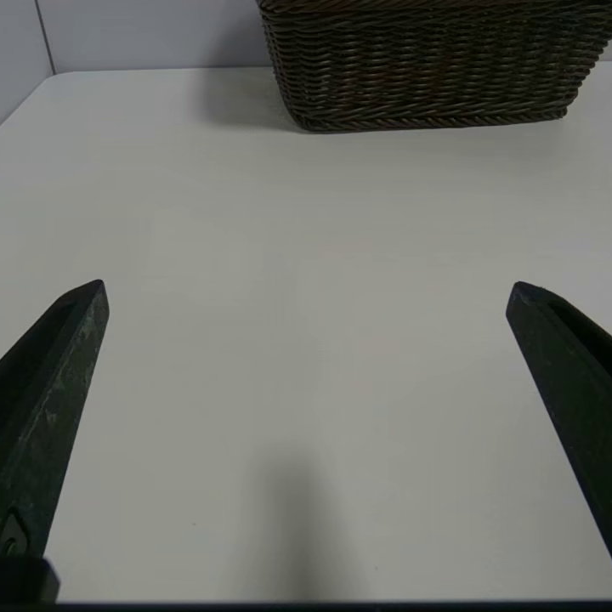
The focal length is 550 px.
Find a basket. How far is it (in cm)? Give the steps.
Pixel: (389, 65)
Edge pixels: (274, 65), (592, 65)
Apparent size = 592 - 274 = 318 px
Real size ≈ 25.0 cm
Depth = focal length · real size / apparent size = 550 · 25.0 / 318 = 43.2 cm
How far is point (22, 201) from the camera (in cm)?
38.4
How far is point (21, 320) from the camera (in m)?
0.287
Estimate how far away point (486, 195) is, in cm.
36.9
